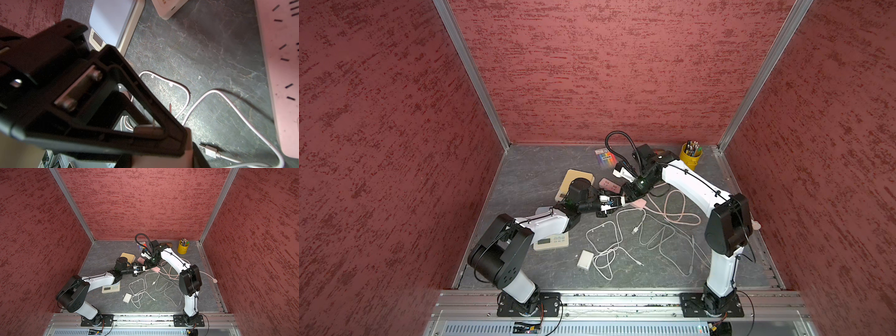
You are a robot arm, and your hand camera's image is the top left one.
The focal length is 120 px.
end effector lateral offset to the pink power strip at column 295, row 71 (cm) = 15 to the right
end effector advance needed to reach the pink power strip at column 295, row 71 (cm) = 6
